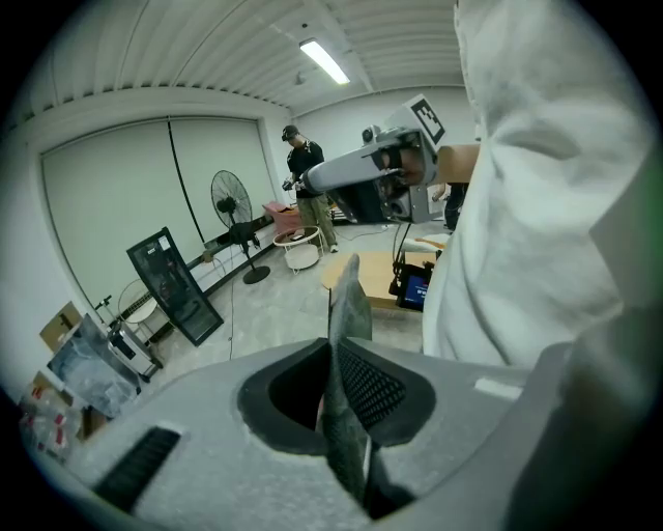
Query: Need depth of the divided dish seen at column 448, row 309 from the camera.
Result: I'd need a view that shows the divided dish, and this one doesn't.
